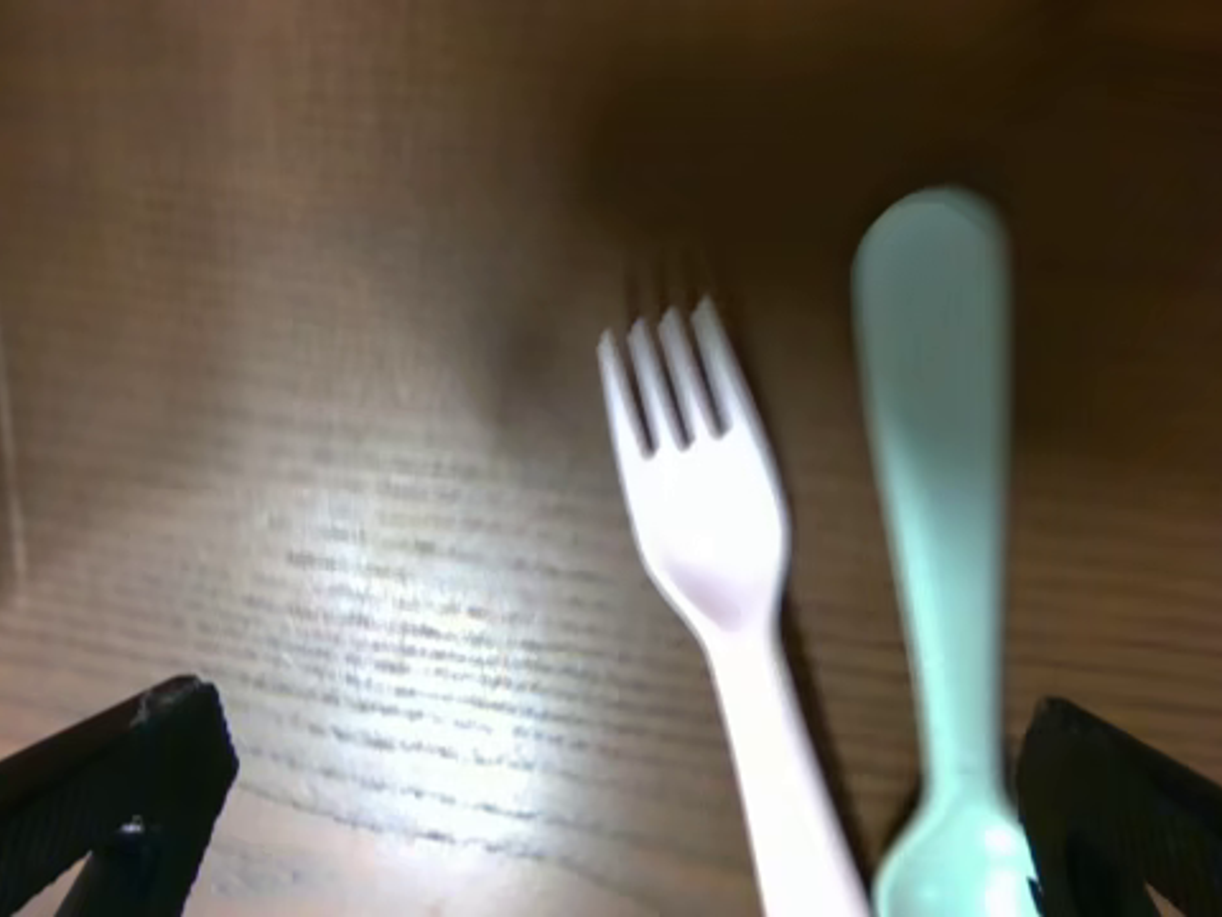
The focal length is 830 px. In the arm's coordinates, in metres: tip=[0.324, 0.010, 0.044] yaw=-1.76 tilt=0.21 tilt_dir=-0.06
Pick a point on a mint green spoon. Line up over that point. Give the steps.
Mint green spoon: pixel (933, 255)
Spot straight below the gripper: (621, 575)
Gap right in the picture ≈ 0.050 m
Gap up in the picture ≈ 0.057 m
Picture right, in the arm's axes = (cos(yaw), sin(yaw)) = (cos(-1.76), sin(-1.76)) = (-0.188, -0.982)
Picture up, in the arm's axes = (-sin(yaw), cos(yaw)) = (0.982, -0.188)
Move = gap right × picture right + gap up × picture up = 0.050 × (-0.188, -0.982) + 0.057 × (0.982, -0.188) = (0.047, -0.060) m
Goal = tip + move = (0.324, 0.010) + (0.047, -0.060) = (0.371, -0.050) m
Length of the move = √(0.047² + (-0.060)²) = 0.076 m
Lined up to begin with (within 0.02 m)? 0.076 ≥ 0.02, so no
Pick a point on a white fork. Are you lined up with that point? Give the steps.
White fork: pixel (701, 482)
Spot straight below the gripper: (621, 575)
Gap right in the picture ≈ 0.014 m
Gap up in the picture ≈ 0.019 m
Picture right, in the arm's axes = (cos(yaw), sin(yaw)) = (cos(-1.76), sin(-1.76)) = (-0.188, -0.982)
Picture up, in the arm's axes = (-sin(yaw), cos(yaw)) = (0.982, -0.188)
Move = gap right × picture right + gap up × picture up = 0.014 × (-0.188, -0.982) + 0.019 × (0.982, -0.188) = (0.016, -0.017) m
Goal = tip + move = (0.324, 0.010) + (0.016, -0.017) = (0.340, -0.007) m
Length of the move = √(0.016² + (-0.017)²) = 0.023 m
Lined up (within 0.02 m)? 0.023 ≥ 0.02, so no
